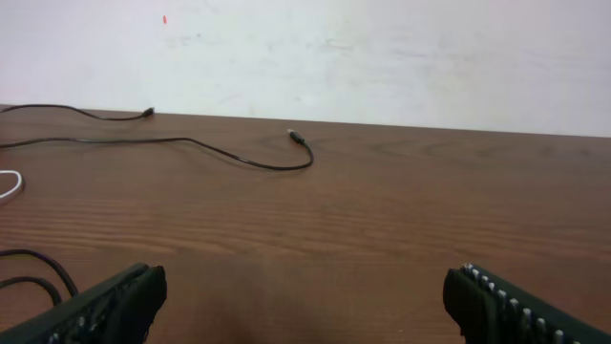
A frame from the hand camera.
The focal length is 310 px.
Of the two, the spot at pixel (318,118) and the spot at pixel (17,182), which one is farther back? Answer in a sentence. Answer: When the spot at pixel (318,118) and the spot at pixel (17,182) are compared by camera distance, the farther is the spot at pixel (318,118).
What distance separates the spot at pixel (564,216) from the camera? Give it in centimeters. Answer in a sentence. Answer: The distance from the camera to the spot at pixel (564,216) is 41.6 cm.
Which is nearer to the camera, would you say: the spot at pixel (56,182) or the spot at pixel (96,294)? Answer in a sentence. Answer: Of the spot at pixel (56,182) and the spot at pixel (96,294), the camera is closer to the spot at pixel (96,294).
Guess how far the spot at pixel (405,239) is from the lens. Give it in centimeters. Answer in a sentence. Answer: In camera coordinates, the spot at pixel (405,239) has a depth of 35.3 cm.
